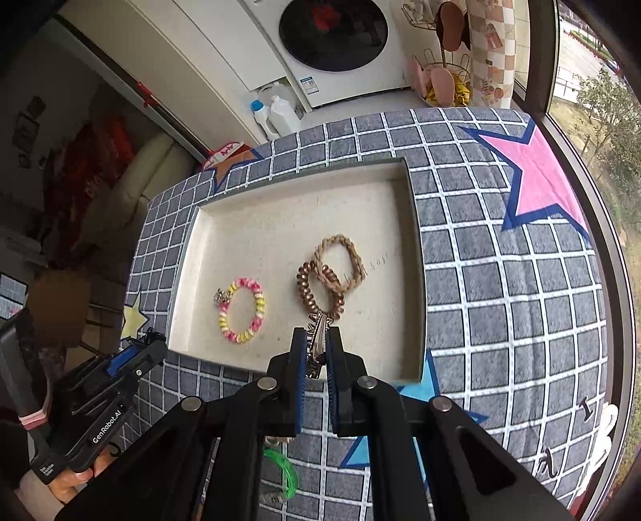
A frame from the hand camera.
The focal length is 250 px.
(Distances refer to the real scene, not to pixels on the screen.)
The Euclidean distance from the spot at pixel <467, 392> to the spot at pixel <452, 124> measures 0.314 m.
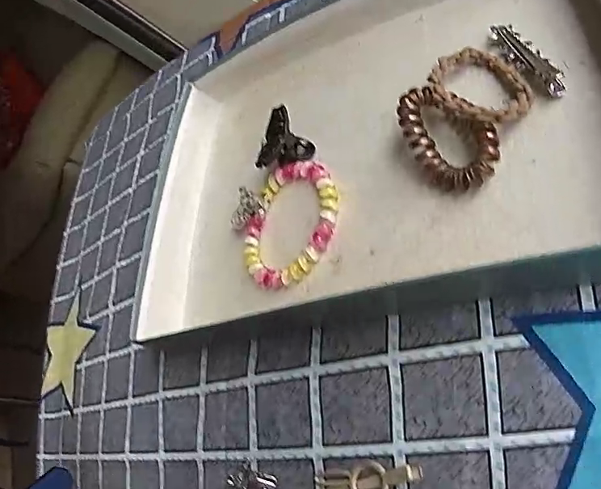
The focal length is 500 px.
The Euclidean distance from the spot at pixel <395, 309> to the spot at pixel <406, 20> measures 0.196 m.
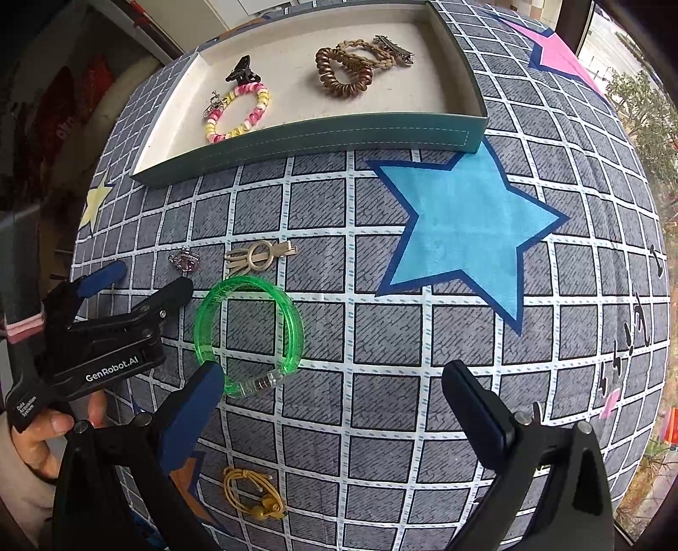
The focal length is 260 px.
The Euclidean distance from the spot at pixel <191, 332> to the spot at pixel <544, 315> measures 0.238 m.
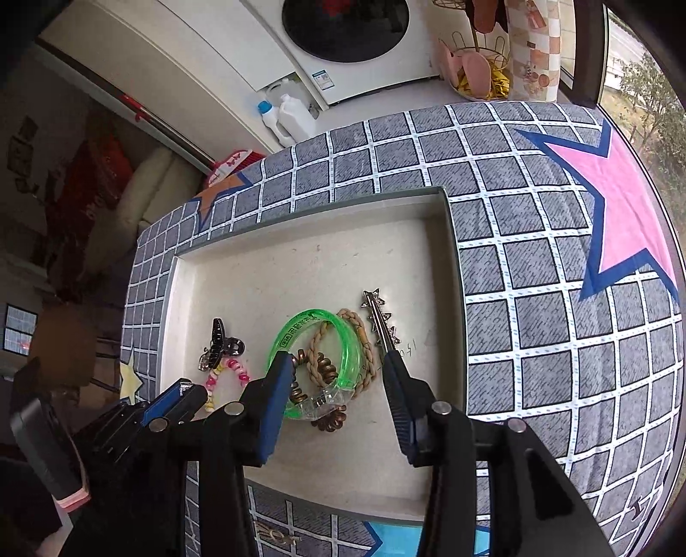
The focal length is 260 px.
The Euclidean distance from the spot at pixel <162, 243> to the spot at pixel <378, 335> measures 0.388 m.
